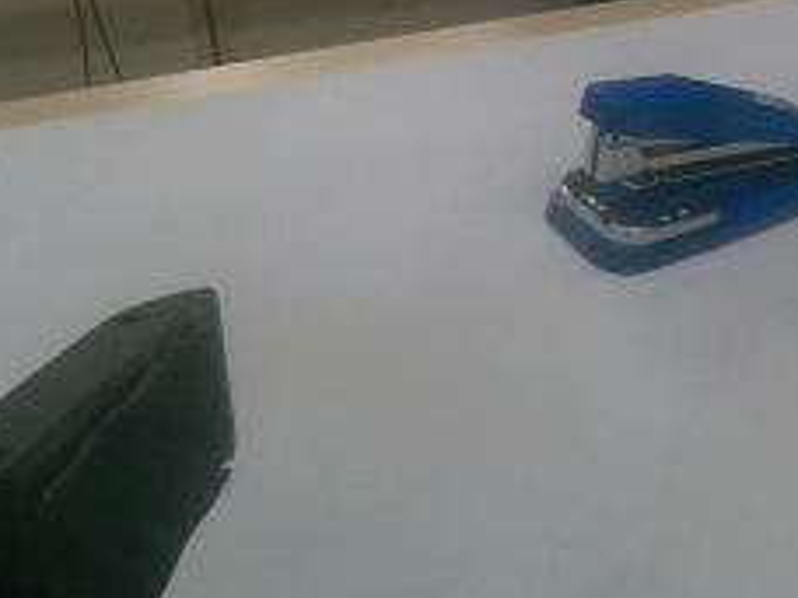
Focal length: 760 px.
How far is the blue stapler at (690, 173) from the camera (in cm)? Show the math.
Physical size ≈ 6.7 cm
Edge pixels: (656, 77), (714, 241)
Size in pixels = √((714 − 656)² + (241 − 77)²) = 174 px
Depth = focal length × physical size / size in pixels = 760 × 6.7 / 174 = 29.3 cm
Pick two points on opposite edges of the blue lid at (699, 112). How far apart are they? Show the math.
Physical size ≈ 2.2 cm
Edge pixels: (699, 139), (701, 83)
Size in pixels = √((701 − 699)² + (139 − 83)²) = 56 px
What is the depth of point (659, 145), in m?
0.29
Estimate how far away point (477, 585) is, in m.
0.18
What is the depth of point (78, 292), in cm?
26.6
